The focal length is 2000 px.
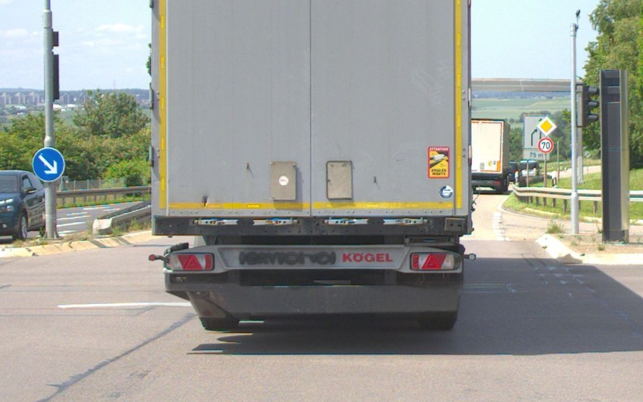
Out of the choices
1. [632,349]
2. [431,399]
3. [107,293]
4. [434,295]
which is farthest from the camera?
[107,293]

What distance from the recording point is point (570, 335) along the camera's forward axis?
18824 millimetres

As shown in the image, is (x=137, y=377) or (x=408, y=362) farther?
(x=408, y=362)

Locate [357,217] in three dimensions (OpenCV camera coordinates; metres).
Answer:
(0.28, 0.12, 15.42)

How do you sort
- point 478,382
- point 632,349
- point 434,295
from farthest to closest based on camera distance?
point 632,349, point 434,295, point 478,382

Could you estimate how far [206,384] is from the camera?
14347 millimetres

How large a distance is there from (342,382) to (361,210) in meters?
1.52

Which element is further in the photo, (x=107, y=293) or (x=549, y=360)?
(x=107, y=293)

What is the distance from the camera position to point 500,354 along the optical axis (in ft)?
54.2

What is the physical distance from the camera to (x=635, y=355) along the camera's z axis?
16471mm

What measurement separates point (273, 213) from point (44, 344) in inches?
122

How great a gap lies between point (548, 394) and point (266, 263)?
2.88 m

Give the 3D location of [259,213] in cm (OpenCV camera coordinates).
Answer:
(-48, 10, 1539)

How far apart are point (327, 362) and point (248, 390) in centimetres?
199

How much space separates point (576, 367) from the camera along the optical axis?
1543 centimetres

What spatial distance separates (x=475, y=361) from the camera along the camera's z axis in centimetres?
1580

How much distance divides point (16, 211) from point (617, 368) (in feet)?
87.2

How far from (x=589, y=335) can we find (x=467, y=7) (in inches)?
184

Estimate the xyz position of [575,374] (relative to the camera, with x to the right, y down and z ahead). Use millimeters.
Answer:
(1901, 1289, 14923)

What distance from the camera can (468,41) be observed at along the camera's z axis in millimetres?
14952

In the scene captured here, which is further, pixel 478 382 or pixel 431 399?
pixel 478 382

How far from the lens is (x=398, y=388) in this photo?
14.0 meters

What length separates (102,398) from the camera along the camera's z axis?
13.5 metres
